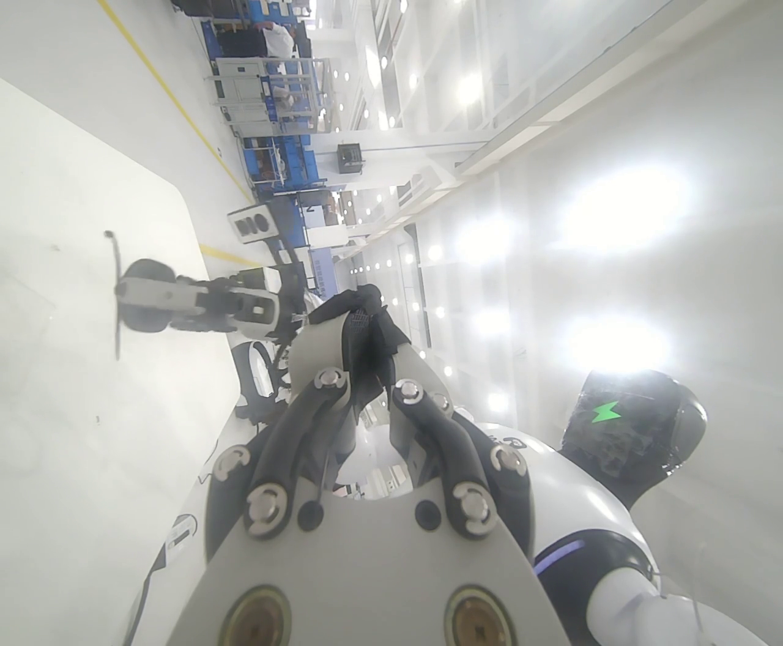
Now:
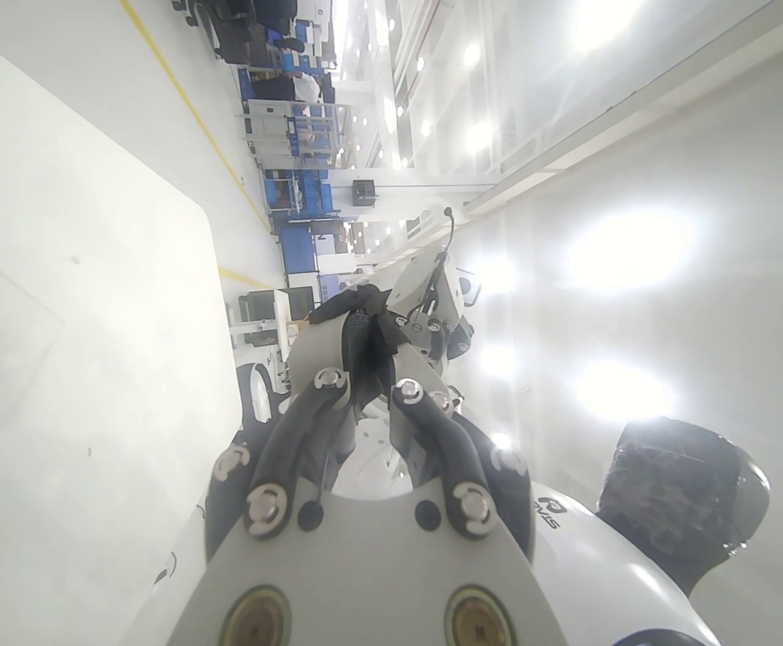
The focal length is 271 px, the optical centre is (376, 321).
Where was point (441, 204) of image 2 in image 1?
[432, 166]
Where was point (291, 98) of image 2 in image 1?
[263, 54]
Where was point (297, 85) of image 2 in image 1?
[268, 39]
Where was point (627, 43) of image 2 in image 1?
out of view
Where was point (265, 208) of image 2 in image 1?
[247, 180]
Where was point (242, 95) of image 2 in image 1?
[209, 54]
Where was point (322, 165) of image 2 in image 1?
[303, 129]
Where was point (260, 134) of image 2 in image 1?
[233, 99]
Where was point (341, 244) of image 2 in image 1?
[330, 215]
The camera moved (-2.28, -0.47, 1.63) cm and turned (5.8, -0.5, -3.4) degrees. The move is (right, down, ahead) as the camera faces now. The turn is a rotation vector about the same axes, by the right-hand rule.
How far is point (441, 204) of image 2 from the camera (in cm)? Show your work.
In image 1: (432, 166)
Lens distortion: small
With the camera's turn undone = (432, 166) rotated by (-5.8, 0.5, 3.4) degrees = (440, 204)
Parallax in x = 440 - 441 = -1 px, too small to triangulate
Estimated depth ~ 511.3 cm
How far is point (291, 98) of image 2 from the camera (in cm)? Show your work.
In image 1: (263, 54)
Lens distortion: small
With the camera's turn undone = (263, 54) rotated by (-5.8, 0.5, 3.4) degrees = (289, 99)
Parallax in x = 289 - 291 = -2 px, too small to triangulate
Estimated depth ~ 514.5 cm
